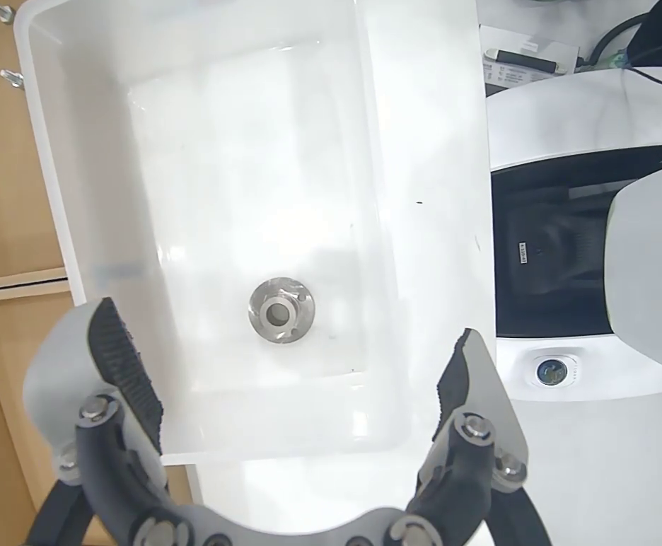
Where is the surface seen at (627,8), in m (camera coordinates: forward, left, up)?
(0.949, -0.780, 0.695)

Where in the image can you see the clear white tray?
[60, 172]

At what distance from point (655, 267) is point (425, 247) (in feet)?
0.543

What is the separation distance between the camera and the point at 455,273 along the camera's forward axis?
0.924ft

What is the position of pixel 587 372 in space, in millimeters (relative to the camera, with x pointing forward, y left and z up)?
(611, -450, -173)

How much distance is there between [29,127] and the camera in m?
0.279

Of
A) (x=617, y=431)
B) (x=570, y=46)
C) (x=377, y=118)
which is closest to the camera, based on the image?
(x=377, y=118)

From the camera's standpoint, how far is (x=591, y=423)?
3.271 ft

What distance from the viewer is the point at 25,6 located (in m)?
0.183

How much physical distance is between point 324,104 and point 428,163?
0.091 meters

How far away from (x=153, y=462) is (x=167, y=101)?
292 millimetres

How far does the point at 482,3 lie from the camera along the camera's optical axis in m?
0.943

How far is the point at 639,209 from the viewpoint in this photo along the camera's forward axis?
28.4 cm

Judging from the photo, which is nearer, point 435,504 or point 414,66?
point 435,504

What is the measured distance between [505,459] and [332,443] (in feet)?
0.450

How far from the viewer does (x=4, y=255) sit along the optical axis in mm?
286

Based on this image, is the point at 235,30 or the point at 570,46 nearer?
the point at 235,30

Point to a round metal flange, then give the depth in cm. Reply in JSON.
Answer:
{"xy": [281, 309], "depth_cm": 26.5}

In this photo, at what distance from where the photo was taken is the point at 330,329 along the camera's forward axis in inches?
11.28
